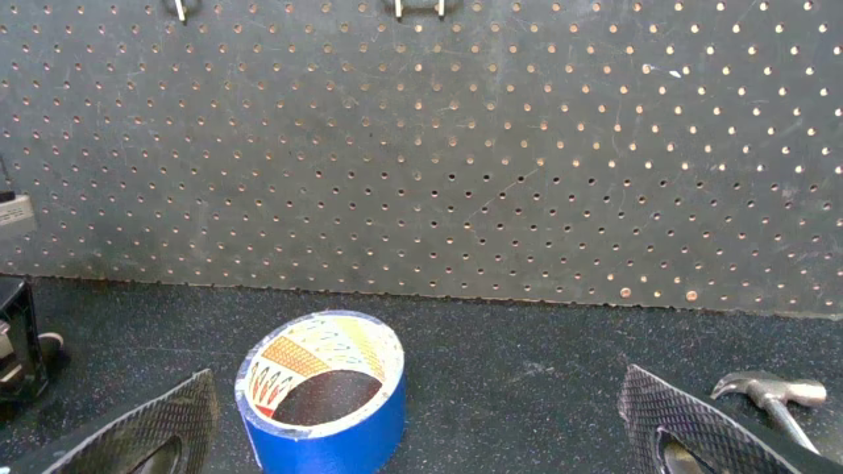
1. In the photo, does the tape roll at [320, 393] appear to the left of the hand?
yes
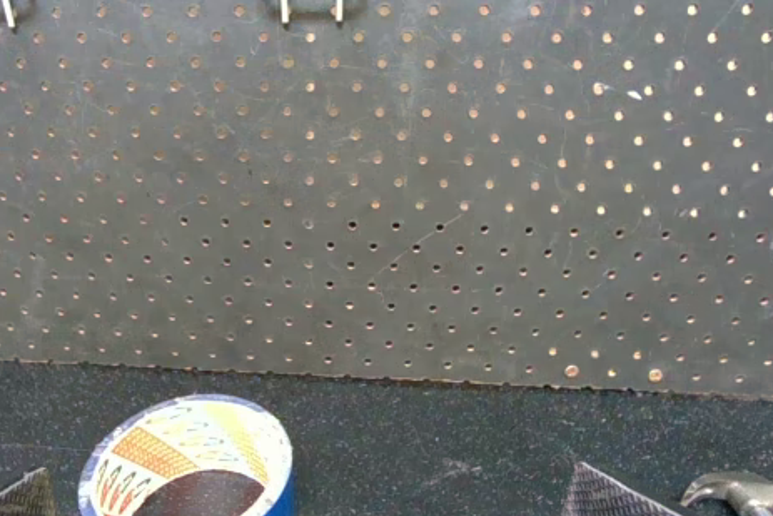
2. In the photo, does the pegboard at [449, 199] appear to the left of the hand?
no
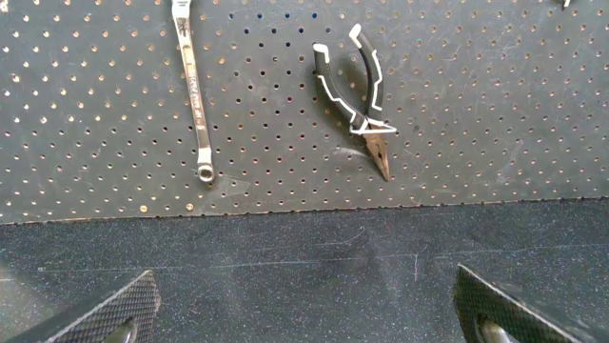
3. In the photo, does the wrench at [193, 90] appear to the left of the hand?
yes
